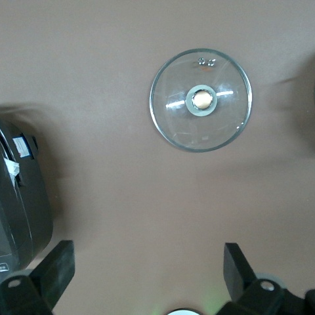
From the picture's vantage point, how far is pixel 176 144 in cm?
62.3

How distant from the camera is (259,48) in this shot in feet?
1.888

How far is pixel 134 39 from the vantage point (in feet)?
1.942

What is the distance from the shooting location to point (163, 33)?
58.6 centimetres

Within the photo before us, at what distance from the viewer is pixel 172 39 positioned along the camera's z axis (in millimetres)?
586

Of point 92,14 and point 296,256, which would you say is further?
point 296,256

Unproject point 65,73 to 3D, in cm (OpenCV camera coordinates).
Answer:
(-22.0, -20.0, 61.5)

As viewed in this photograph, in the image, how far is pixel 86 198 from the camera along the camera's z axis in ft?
2.177

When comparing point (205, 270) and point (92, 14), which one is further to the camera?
point (205, 270)

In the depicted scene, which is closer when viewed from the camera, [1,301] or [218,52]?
[1,301]

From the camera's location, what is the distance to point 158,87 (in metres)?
0.605

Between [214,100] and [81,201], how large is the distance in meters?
0.417

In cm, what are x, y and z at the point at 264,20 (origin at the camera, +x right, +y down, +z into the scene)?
(24.1, -30.9, 56.6)

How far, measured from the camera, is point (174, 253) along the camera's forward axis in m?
0.672

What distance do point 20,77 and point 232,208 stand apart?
617mm

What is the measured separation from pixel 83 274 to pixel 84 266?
0.025 m

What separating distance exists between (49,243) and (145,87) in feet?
1.590
